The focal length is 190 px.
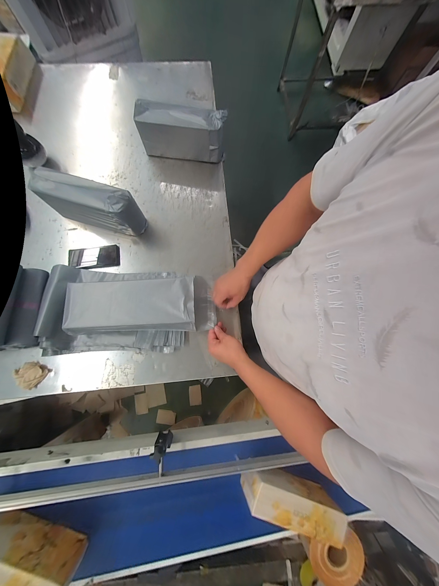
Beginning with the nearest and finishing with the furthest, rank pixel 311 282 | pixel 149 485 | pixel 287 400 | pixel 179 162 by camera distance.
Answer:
pixel 311 282
pixel 287 400
pixel 149 485
pixel 179 162

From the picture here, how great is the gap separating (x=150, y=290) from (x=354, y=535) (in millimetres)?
1366

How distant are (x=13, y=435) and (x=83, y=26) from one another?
271.8 centimetres

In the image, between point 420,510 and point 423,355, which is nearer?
point 423,355

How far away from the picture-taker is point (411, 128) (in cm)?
18.2

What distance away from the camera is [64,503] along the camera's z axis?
1.748ft

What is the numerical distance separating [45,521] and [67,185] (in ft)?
3.411

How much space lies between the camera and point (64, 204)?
0.607 metres

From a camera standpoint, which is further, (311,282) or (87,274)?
(87,274)

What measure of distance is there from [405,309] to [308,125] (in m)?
2.501

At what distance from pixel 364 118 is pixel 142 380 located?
191.7 centimetres

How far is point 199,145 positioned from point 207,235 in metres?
0.336

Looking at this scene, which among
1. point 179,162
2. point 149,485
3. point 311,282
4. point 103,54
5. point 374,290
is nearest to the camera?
point 374,290

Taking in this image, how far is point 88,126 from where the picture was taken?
0.824 m

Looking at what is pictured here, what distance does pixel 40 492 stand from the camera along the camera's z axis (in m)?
0.554

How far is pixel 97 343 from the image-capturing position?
0.591 m

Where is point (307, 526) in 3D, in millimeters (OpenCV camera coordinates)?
(274, 725, 595)

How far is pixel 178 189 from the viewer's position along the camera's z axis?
74.1cm

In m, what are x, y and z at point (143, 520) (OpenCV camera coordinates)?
(-0.256, 0.768, 0.646)

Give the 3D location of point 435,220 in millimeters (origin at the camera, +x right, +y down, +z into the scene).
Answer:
(170, -57, 151)

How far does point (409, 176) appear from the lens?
172 millimetres

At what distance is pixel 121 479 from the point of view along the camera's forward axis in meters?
0.590

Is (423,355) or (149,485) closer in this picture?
(423,355)
